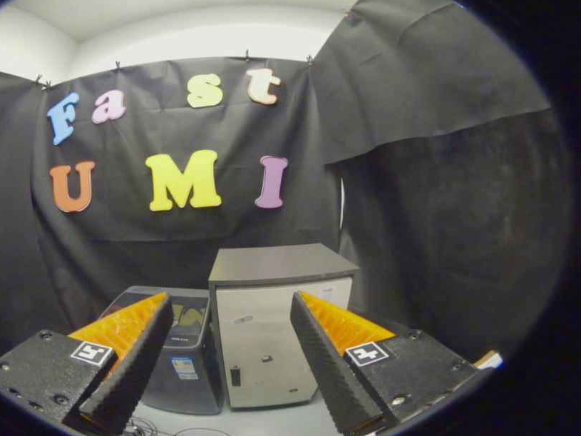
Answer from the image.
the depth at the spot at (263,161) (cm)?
110.0 cm or so.

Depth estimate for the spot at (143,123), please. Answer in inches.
Somewhere near 35.7 in.

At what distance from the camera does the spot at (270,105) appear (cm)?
That's 109.6 cm.

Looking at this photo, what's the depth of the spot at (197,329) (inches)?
About 25.1 in.

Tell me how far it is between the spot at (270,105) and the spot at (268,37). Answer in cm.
65.3 cm or so.

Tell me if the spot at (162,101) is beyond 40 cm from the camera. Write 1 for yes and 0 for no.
1

